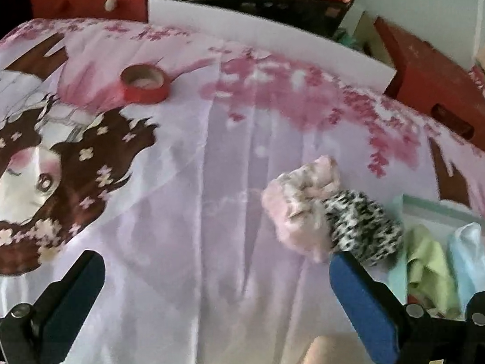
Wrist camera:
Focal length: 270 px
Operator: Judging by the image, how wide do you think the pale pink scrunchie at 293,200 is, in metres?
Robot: The pale pink scrunchie at 293,200 is roughly 0.049 metres across.
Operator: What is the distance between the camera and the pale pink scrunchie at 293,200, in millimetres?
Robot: The camera sees the pale pink scrunchie at 293,200 at a depth of 189 millimetres.
